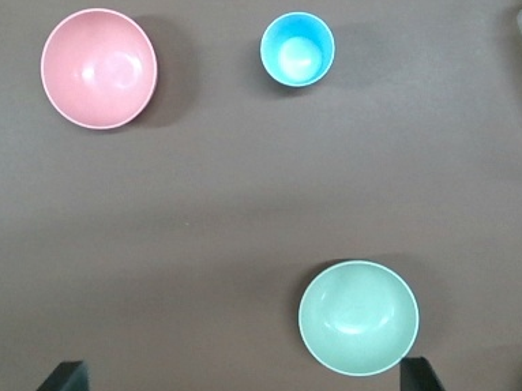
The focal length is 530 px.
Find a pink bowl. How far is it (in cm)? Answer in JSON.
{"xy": [97, 67], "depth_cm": 62.8}
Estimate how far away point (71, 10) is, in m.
0.640
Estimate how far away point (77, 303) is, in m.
0.671
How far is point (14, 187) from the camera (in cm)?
66.4
